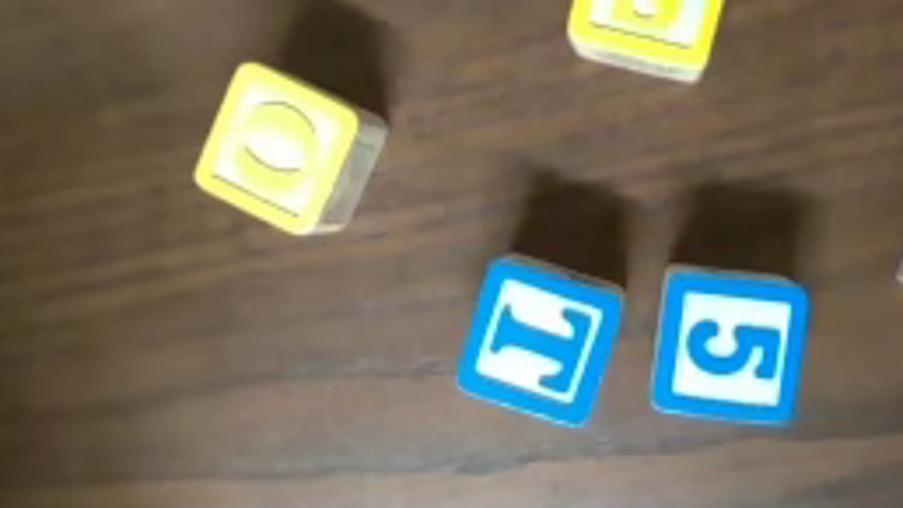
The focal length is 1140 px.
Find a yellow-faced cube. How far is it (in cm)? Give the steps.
Pixel: (295, 145)
Edges: (260, 220), (317, 92)
Apparent size = sqrt((317 - 260)^2 + (220 - 92)^2) = 140 px
Real size ≈ 3.1 cm
Depth = focal length * real size / apparent size = 1140 * 3.1 / 140 = 25.2 cm
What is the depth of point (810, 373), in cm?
26.9
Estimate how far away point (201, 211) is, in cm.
28.5
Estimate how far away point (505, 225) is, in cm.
27.5
